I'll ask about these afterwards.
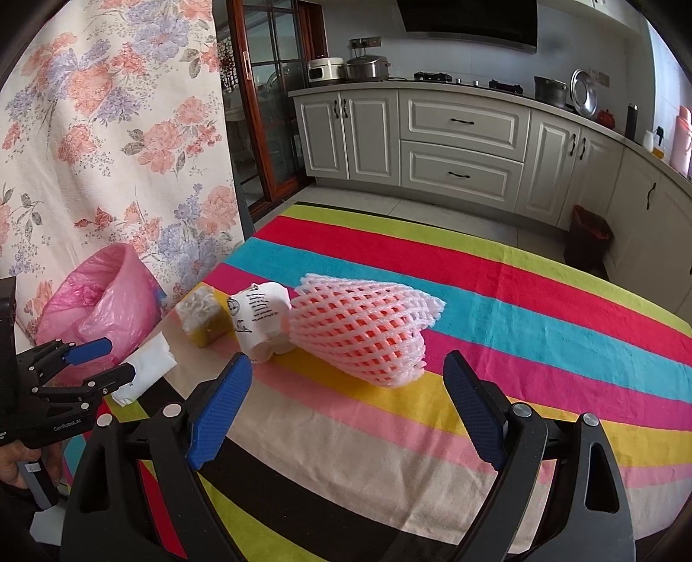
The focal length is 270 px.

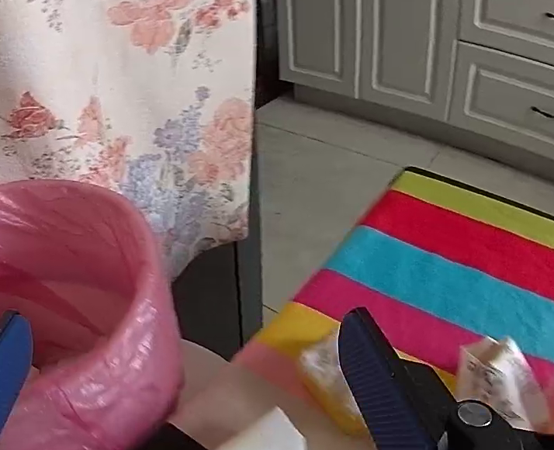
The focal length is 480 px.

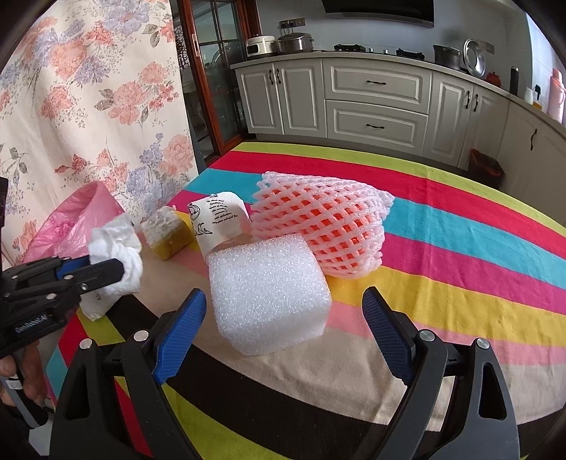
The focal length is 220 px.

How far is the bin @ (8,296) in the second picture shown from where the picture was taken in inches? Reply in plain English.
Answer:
The bin @ (8,296) in the second picture shown appears at a camera distance of 15.7in.
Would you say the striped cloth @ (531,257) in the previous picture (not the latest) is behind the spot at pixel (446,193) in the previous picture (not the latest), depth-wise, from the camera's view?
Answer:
no
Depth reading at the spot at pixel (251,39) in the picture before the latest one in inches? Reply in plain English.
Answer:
The range from the camera to the spot at pixel (251,39) in the picture before the latest one is 23.3in.
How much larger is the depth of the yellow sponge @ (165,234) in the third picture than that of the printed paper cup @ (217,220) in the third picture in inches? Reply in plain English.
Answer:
With the printed paper cup @ (217,220) in the third picture set to zero depth, the yellow sponge @ (165,234) in the third picture sits at 1.3in.
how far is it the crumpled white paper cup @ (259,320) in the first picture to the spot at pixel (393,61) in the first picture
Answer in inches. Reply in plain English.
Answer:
The vector from the crumpled white paper cup @ (259,320) in the first picture to the spot at pixel (393,61) in the first picture has a length of 83.4in.
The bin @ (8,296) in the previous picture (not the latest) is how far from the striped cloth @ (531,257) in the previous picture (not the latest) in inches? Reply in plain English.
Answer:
The actual distance between the striped cloth @ (531,257) in the previous picture (not the latest) and the bin @ (8,296) in the previous picture (not the latest) is close to 19.0in.
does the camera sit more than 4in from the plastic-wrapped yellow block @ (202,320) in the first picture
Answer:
yes
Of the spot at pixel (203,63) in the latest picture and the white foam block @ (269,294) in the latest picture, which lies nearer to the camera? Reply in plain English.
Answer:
Between the spot at pixel (203,63) in the latest picture and the white foam block @ (269,294) in the latest picture, the one closer to the camera is the white foam block @ (269,294) in the latest picture.
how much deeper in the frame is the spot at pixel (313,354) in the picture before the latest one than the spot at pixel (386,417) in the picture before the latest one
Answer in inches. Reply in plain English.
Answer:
The difference in camera distance, the spot at pixel (313,354) in the picture before the latest one minus the spot at pixel (386,417) in the picture before the latest one, is 7.5in.
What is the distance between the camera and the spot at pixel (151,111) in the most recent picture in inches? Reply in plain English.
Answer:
The camera's distance to the spot at pixel (151,111) in the most recent picture comes out to 16.4in.
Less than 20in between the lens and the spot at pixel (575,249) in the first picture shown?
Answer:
no
